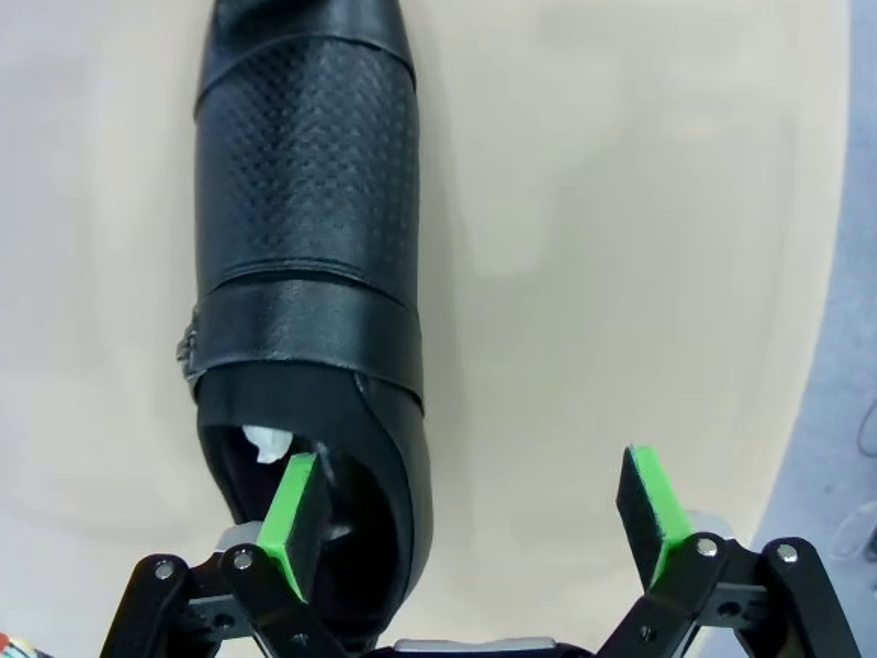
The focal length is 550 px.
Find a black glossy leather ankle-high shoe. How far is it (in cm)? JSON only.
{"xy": [303, 344], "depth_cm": 13.1}
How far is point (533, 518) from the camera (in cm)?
26.2
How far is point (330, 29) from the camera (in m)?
0.148
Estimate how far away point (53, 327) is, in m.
0.232
